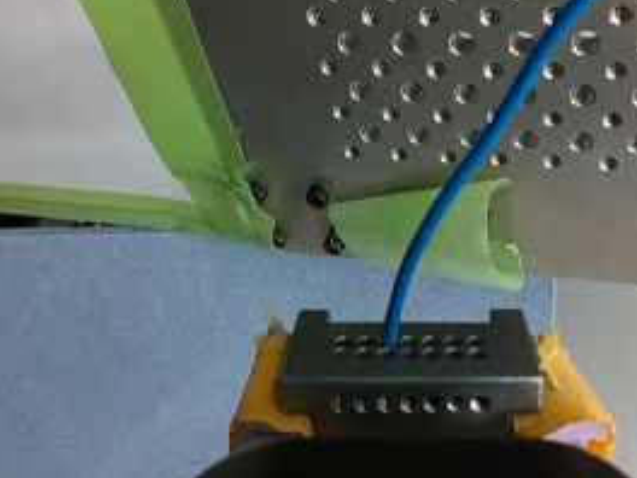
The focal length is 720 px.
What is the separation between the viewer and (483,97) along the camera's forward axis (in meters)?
0.26

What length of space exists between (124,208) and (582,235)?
23.3 centimetres

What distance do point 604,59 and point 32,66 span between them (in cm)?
23.4

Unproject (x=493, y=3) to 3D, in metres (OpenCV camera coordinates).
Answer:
(0.056, -0.075, 0.230)

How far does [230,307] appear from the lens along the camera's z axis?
42.1cm

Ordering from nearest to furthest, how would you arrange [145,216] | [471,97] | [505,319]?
[505,319], [471,97], [145,216]

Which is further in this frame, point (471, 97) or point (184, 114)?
point (184, 114)

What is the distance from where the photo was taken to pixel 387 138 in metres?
0.29

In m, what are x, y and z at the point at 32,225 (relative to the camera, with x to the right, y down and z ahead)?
(-0.158, -0.007, 0.427)

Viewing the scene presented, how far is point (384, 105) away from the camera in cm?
27.5

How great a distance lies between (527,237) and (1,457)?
43.1 cm

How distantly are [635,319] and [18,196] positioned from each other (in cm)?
32.9

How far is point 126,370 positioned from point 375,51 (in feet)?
0.97

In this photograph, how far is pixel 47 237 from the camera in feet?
1.38

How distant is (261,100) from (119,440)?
0.32 m

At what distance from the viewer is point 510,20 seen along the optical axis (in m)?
0.23

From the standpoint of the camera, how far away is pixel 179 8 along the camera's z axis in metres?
0.27

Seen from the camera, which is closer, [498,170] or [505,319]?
[505,319]

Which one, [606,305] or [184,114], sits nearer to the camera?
[184,114]

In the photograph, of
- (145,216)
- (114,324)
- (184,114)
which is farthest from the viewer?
(114,324)

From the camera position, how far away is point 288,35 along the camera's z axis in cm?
26.6

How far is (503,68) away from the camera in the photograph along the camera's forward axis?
24.6cm

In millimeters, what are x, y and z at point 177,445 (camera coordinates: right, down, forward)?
(-96, 141, 508)
